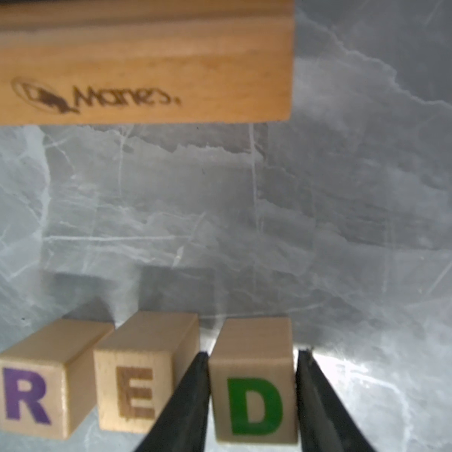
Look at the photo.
camera depth of the light-wood letter block at (x=250, y=361) (m) = 0.086
gripper line to the light-wood letter block at (x=250, y=361), vertical (wrist cam) (m) = 0.010 up
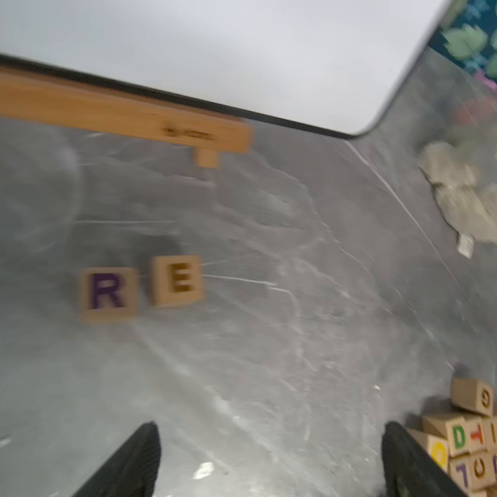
camera depth of the light-wood letter block at (x=179, y=286) (m) = 0.199
gripper line to the whiteboard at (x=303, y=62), vertical (wrist cam) (m) = 0.114 up
